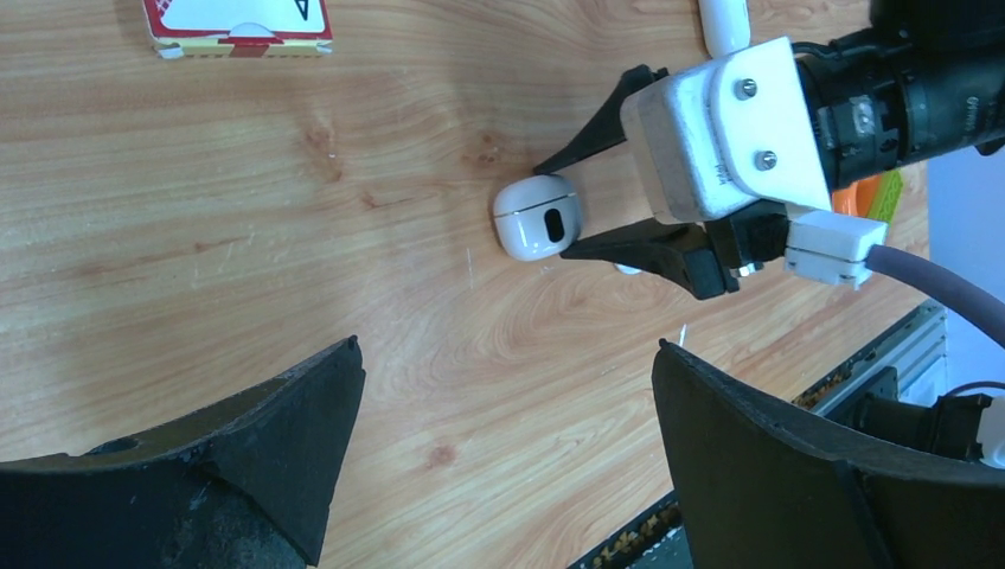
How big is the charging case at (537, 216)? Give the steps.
True size ≈ 4.5 cm
Opposite edges: (525, 179), (550, 255)
Apparent size = √((550 − 525)² + (255 − 179)²) = 80 px
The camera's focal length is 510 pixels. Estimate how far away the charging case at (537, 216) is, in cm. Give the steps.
Distance = focal length × true size / apparent size = 510 × 4.5 / 80 = 28.7 cm
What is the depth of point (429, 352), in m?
0.274
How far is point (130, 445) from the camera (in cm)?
7.4
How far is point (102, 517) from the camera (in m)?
0.054
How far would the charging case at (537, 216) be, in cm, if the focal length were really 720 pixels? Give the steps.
Distance = focal length × true size / apparent size = 720 × 4.5 / 80 = 40.5 cm
